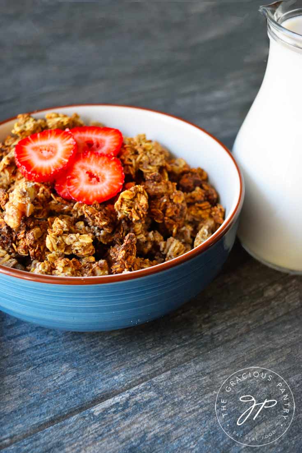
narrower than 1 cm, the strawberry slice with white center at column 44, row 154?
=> no
